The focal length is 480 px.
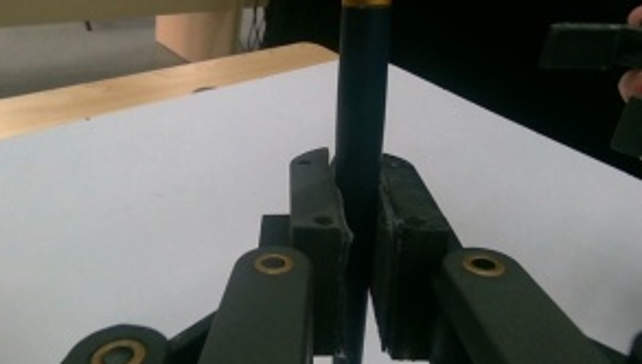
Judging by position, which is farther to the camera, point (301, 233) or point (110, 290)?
point (110, 290)

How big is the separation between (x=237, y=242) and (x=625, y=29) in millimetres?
253

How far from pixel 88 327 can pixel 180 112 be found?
0.238 m

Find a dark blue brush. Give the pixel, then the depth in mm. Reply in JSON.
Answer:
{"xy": [360, 121], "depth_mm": 88}

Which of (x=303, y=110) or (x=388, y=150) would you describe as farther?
(x=303, y=110)

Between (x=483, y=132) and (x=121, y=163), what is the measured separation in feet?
1.203

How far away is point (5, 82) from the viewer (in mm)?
1757

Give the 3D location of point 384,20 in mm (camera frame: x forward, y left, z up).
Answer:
(85, -11, 28)

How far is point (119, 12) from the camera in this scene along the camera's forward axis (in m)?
1.585

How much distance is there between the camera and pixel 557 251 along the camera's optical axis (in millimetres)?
371

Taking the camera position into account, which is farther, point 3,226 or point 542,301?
point 3,226

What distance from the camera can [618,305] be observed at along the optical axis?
33.3cm

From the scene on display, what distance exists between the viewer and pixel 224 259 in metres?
0.293

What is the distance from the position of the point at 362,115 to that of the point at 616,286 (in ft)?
1.128

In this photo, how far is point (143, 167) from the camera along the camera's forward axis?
13.83 inches

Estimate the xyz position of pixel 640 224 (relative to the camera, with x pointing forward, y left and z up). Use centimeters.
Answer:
(42.2, -27.7, -3.7)

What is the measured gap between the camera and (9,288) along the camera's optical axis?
0.243 meters

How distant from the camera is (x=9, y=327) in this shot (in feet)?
0.738
